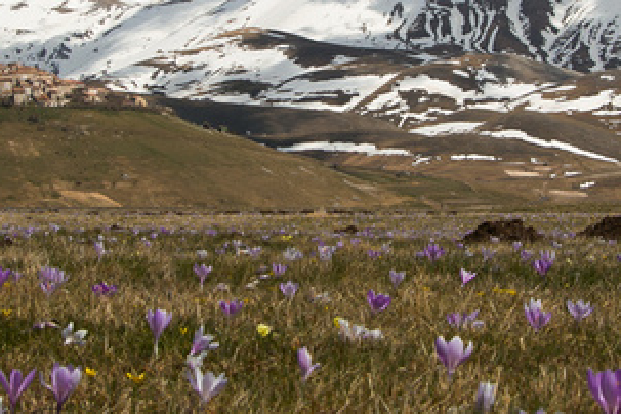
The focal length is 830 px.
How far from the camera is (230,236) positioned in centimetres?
1914

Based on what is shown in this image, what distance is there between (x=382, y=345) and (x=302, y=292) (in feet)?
9.19

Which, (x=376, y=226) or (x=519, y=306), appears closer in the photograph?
(x=519, y=306)

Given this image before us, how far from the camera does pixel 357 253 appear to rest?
1351 cm

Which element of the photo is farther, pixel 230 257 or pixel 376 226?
pixel 376 226

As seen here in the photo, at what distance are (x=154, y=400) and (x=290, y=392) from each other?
710mm

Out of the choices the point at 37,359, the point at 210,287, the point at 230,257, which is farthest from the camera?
the point at 230,257

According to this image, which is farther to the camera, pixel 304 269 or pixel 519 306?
pixel 304 269

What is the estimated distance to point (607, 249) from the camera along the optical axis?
50.4 feet

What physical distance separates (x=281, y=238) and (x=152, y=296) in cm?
1047

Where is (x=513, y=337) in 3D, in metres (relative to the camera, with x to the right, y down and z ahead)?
(1.45, 0.91, 6.01)

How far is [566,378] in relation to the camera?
487 cm

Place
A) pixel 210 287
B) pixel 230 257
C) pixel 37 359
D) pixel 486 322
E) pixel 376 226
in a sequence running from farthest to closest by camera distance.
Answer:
pixel 376 226
pixel 230 257
pixel 210 287
pixel 486 322
pixel 37 359

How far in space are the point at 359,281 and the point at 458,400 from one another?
204 inches

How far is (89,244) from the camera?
1558 centimetres

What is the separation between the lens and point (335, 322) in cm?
655

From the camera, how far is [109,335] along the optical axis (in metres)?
6.09

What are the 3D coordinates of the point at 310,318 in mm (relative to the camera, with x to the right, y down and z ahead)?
(10, 889, 6891)

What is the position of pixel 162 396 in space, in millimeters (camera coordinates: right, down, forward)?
(-752, 962, 4467)

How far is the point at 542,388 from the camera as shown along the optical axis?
15.0ft

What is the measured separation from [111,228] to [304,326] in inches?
773

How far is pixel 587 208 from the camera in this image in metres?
70.1

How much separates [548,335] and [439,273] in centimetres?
444
